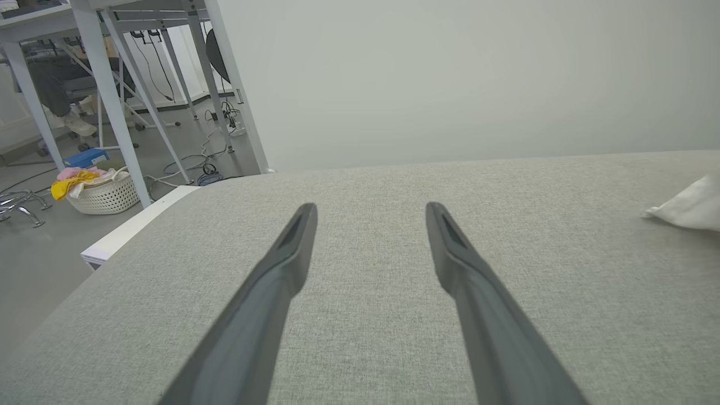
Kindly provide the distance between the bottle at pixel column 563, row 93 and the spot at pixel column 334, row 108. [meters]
not visible
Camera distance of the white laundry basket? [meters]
1.056 m
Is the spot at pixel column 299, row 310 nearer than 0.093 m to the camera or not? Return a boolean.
false
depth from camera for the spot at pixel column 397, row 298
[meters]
0.221 m
